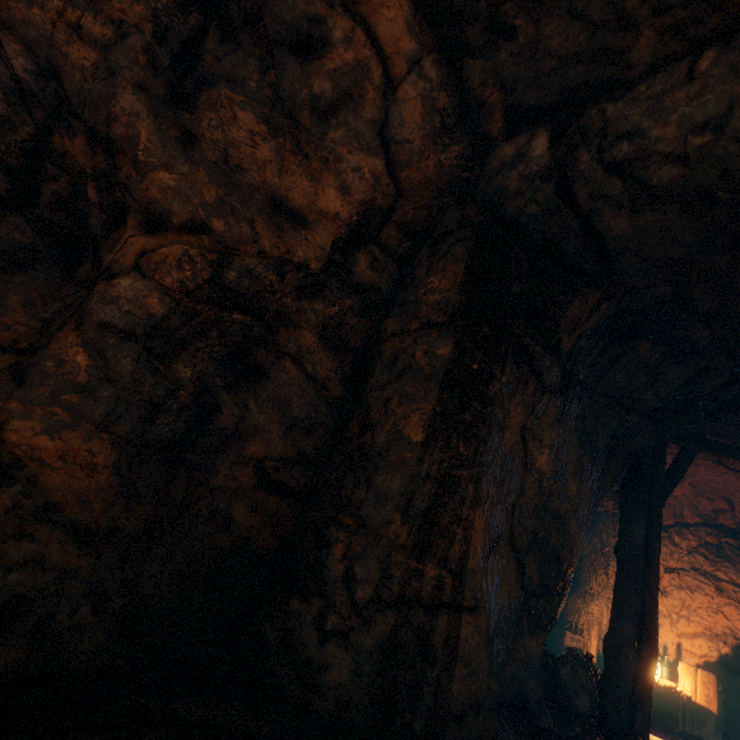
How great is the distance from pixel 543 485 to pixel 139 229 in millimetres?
4753

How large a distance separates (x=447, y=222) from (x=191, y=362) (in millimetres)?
2896

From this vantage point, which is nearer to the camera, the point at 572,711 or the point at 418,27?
the point at 418,27

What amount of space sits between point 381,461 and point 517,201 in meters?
2.93

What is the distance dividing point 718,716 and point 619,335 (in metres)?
7.83

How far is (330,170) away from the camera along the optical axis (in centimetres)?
374

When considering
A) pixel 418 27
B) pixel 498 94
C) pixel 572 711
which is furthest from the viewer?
pixel 572 711

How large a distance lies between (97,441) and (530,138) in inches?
179

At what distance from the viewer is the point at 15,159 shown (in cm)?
336

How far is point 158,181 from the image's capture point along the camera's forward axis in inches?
119

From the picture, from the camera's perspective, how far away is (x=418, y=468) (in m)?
3.31

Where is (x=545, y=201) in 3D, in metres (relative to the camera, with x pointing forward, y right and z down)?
(3.90, 1.74, -1.66)

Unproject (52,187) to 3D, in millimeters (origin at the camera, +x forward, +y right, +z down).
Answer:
(3441, -2646, -1531)

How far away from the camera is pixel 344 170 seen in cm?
375

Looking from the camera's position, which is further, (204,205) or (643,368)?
(643,368)

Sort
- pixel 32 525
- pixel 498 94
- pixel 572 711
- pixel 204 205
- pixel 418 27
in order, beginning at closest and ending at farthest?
pixel 32 525 → pixel 204 205 → pixel 418 27 → pixel 498 94 → pixel 572 711

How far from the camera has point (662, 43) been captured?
3064 millimetres

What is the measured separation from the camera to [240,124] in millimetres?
3577

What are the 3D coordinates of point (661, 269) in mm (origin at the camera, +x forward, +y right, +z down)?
(4141, 3065, -1061)

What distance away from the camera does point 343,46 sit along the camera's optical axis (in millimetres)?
3318

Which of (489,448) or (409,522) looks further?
(489,448)

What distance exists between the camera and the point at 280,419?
13.2 ft

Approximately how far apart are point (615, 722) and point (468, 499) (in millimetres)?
4179
